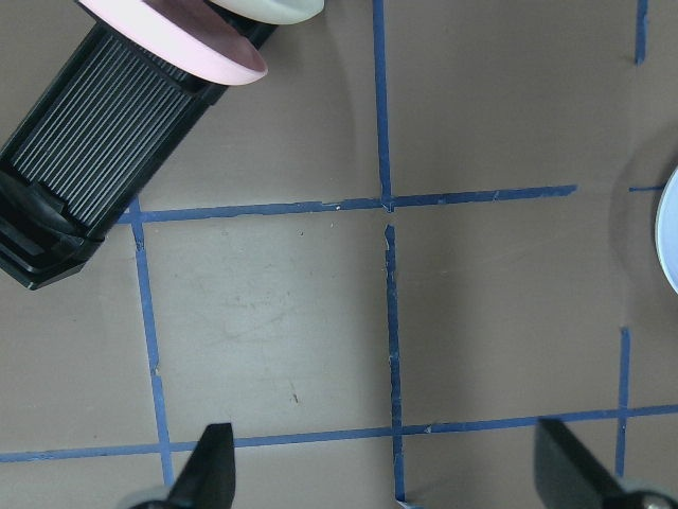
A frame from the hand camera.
what is distance of point (586, 192) to the camera
Report lengths in centimeters.
=> Point (586, 192) is at a depth of 47.3 cm.
how far away is point (556, 140) from the camera in this shot
Report lengths in centimeters.
=> From where the picture was taken, point (556, 140) is about 46.3 cm away.
please estimate depth for point (452, 207)
Report lengths in centimeters.
=> Point (452, 207) is at a depth of 47.1 cm.
From the camera, how far is point (190, 338)? Report lengths in centimeters.
=> Measured from the camera, point (190, 338) is 48.5 cm away.
Is point (391, 190) in excess of 30 cm from the lens?
=> yes
Camera-to-point (621, 250) range? Report lengths in centimeters.
=> From the viewpoint of this photo, point (621, 250) is 48.4 cm away.
Now find how far point (621, 250) is from point (586, 192). Report lengths in centimeters.
=> The segment joining point (586, 192) and point (621, 250) has a length of 7.0 cm.
